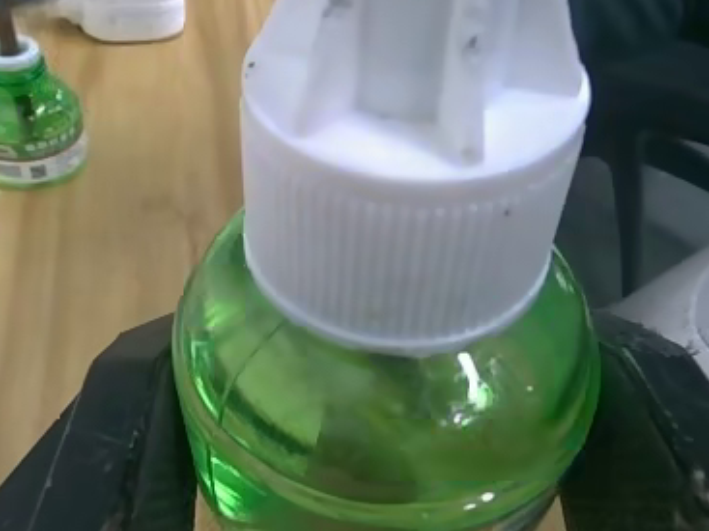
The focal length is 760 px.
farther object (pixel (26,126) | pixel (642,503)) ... pixel (26,126)
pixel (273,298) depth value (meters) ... 0.064
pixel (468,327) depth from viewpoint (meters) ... 0.062
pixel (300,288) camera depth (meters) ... 0.061
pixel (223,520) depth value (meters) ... 0.077
